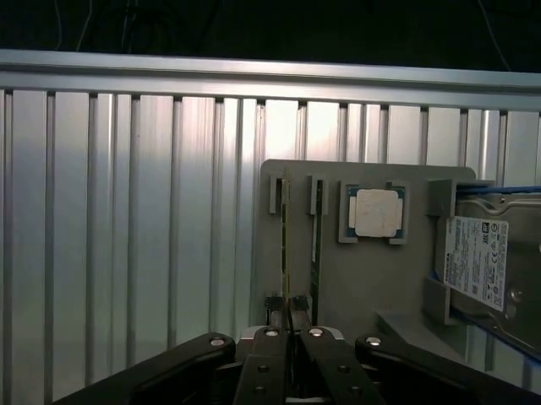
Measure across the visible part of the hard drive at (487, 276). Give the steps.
Physical size ≈ 10.0 cm
Opposite edges: (487, 194), (487, 330)
Size in pixels = 330 - 194 = 136 px
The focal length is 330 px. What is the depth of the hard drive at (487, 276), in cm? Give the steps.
Depth = focal length × physical size / size in pixels = 330 × 10.0 / 136 = 24.3 cm
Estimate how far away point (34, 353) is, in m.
0.32
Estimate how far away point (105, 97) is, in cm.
31.4
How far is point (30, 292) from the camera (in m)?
0.32
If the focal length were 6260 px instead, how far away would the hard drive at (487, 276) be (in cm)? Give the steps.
Depth = focal length × physical size / size in pixels = 6260 × 10.0 / 136 = 460.3 cm
